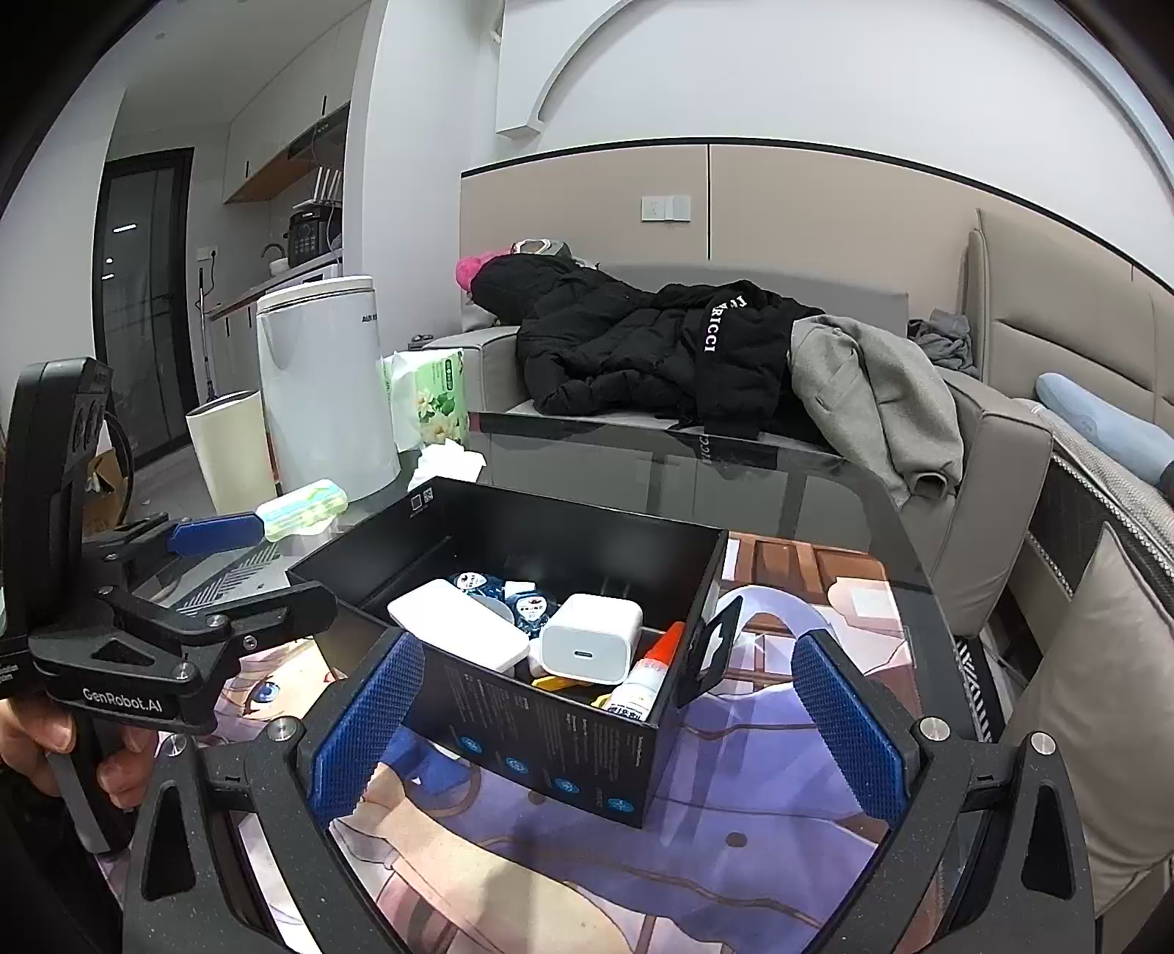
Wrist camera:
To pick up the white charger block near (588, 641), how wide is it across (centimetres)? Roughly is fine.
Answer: 4 centimeters
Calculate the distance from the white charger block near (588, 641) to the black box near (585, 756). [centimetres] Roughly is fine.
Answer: 7 centimeters
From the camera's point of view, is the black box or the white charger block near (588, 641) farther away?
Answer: the white charger block
